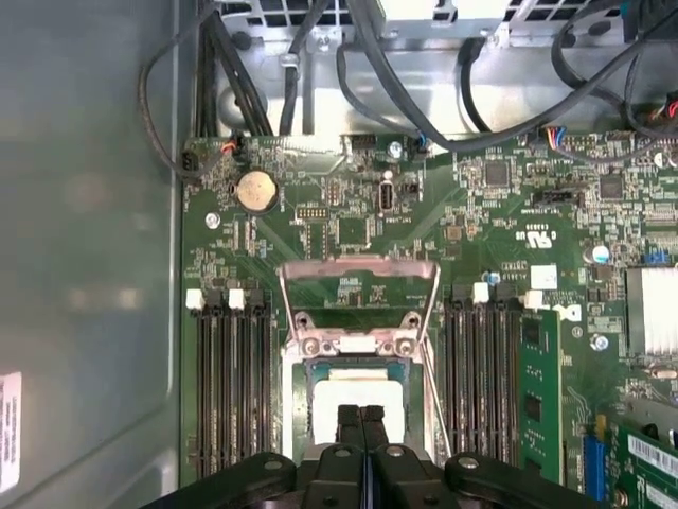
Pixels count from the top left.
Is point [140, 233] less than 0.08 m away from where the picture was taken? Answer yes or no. no
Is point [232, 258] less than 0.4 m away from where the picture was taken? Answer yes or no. yes
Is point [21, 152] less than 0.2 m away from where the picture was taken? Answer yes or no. yes
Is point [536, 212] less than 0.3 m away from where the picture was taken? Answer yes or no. yes
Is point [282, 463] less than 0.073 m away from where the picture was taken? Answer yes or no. no
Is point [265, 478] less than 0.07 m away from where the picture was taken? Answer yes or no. no
